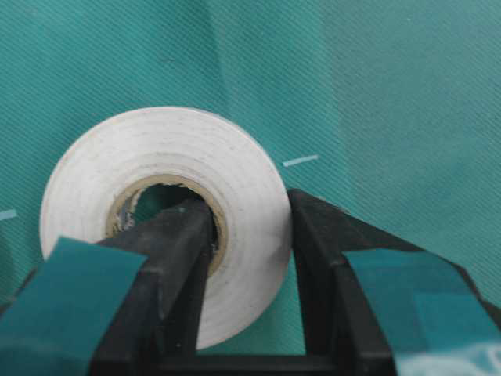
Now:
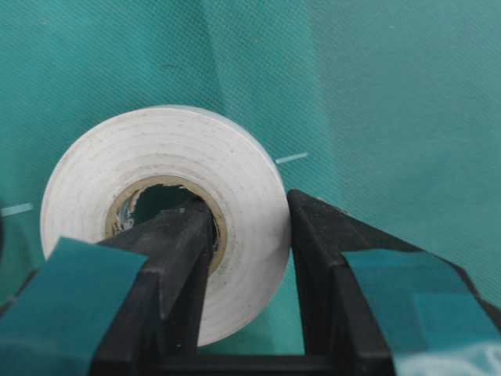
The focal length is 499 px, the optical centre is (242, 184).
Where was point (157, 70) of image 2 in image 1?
[155, 65]
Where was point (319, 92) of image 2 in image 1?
[331, 88]
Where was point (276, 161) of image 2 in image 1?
[284, 164]
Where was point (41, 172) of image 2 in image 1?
[28, 175]
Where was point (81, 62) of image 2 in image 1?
[73, 55]
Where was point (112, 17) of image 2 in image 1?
[107, 7]
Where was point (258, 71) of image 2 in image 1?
[265, 66]
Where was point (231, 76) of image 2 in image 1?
[235, 71]
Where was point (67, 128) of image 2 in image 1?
[57, 127]
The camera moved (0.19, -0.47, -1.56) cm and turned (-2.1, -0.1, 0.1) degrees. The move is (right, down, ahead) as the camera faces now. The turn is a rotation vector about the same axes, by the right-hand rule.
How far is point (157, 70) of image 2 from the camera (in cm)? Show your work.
Same point in image 1: (155, 65)
Lens distortion: small
Without the rotation = (155, 65) rotated by (2.1, 0.1, -0.1) degrees = (155, 46)
Parallax in y = 46 - 70 = -24 px
Pixels from centre = 46 - 184 = -138 px
Depth = (focal length * move down - pixels from centre * move ahead) / parallax = (499 * (-0.47) - (-138) * (-1.56)) / (-24) = (-234.53 - 215.28) / (-24) = -449.81 / (-24) = 18.7 cm
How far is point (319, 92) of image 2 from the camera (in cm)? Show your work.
Same point in image 1: (331, 88)
Lens distortion: small
Without the rotation = (331, 88) rotated by (2.1, 0.1, -0.1) degrees = (332, 69)
Parallax in y = 69 - 92 = -23 px
Pixels from centre = 69 - 184 = -115 px
Depth = (focal length * move down - pixels from centre * move ahead) / parallax = (499 * (-0.47) - (-115) * (-1.56)) / (-23) = (-234.53 - 179.4) / (-23) = -413.93 / (-23) = 18.0 cm
